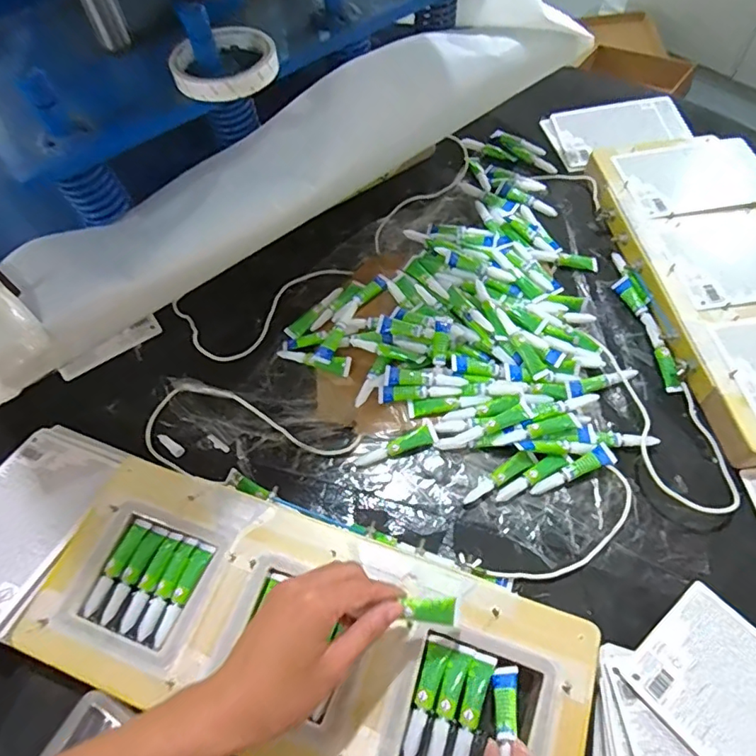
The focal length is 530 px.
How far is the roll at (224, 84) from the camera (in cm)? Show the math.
Endpoints: (168, 66), (279, 66)
Physical size ≈ 9.7 cm
Apparent size = 279 - 168 = 111 px
Depth = focal length * physical size / apparent size = 530 * 9.7 / 111 = 46.3 cm
